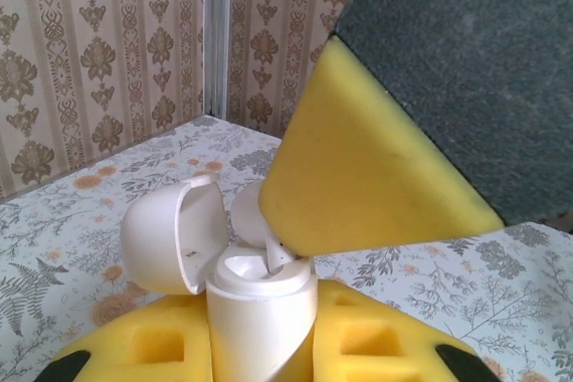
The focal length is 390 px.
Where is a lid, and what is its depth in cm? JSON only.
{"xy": [174, 227], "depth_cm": 6.5}
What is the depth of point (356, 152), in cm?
5.6
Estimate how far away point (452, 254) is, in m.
0.51
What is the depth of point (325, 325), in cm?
6.8
